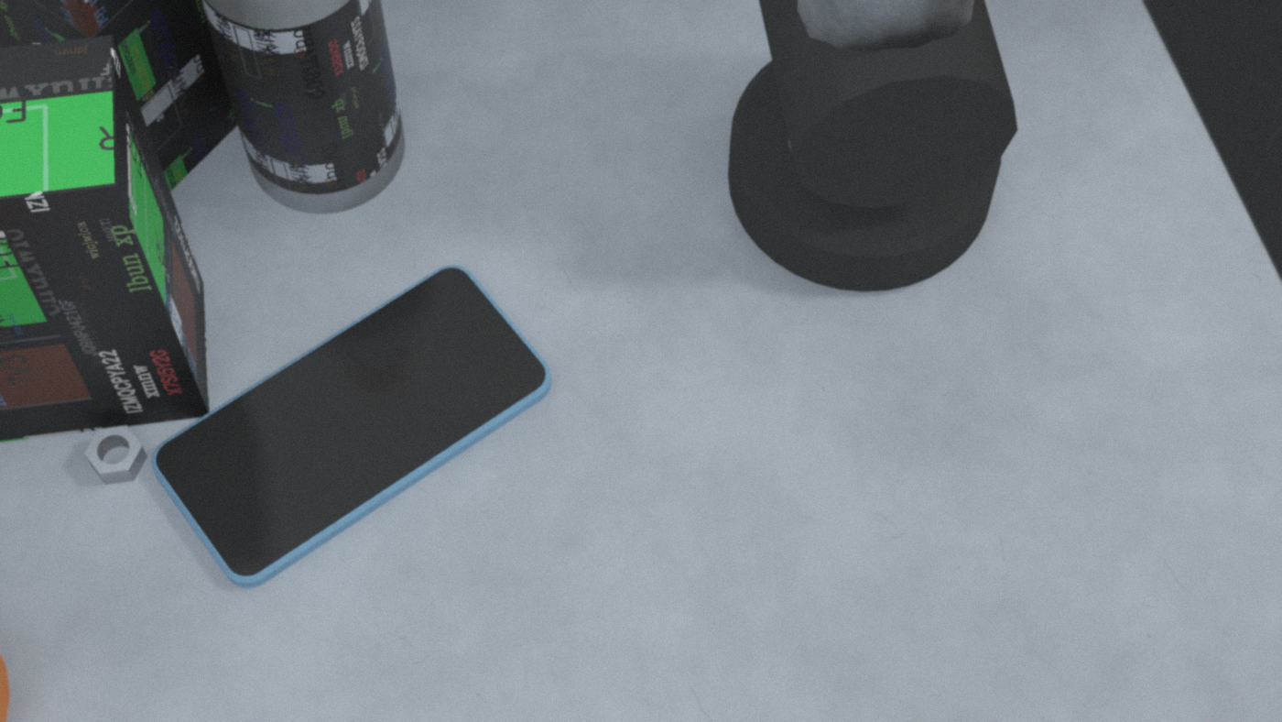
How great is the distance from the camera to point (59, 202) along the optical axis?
0.683 meters

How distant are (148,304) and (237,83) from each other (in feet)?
0.349

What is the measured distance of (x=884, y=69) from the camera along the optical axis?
29.13 inches

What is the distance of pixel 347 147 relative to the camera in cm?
83.4

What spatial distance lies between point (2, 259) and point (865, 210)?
33.0cm

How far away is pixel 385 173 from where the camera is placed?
2.849 feet

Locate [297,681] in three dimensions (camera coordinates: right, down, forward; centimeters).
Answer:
(-12.7, 11.8, 77.3)

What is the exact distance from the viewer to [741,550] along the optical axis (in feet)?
2.617

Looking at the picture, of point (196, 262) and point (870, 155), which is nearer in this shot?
point (870, 155)

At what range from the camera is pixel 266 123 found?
818 mm

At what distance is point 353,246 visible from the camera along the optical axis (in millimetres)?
863

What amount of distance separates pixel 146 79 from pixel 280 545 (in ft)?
0.623

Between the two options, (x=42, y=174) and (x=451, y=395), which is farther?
(x=451, y=395)

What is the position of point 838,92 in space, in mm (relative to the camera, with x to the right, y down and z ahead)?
(70, -96, 745)

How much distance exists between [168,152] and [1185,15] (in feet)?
4.327

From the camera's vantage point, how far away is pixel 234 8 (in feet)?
2.476

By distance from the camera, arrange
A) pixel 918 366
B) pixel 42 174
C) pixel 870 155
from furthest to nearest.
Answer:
pixel 918 366 > pixel 870 155 > pixel 42 174

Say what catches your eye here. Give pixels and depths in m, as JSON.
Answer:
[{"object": "phone", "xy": [350, 425], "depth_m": 0.814}]
